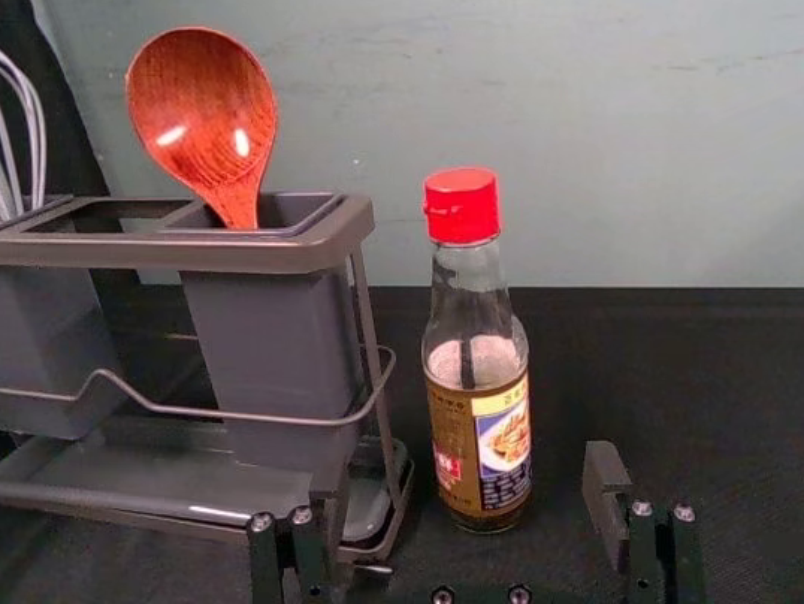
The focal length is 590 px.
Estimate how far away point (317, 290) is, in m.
0.229
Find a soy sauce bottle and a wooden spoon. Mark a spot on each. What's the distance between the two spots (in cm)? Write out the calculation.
Soy sauce bottle: at (480, 444), depth ≈ 26.0 cm
Wooden spoon: at (205, 111), depth ≈ 25.9 cm
Gap across the image ≈ 19.1 cm
Depth gap = 26.0 − 25.9 = 0.1 cm
Distance = √(gap across the image² + depth gap²) = √(19.1² + 0.1²) = 19.1 cm
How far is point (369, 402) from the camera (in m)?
0.249
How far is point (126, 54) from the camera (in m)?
0.827
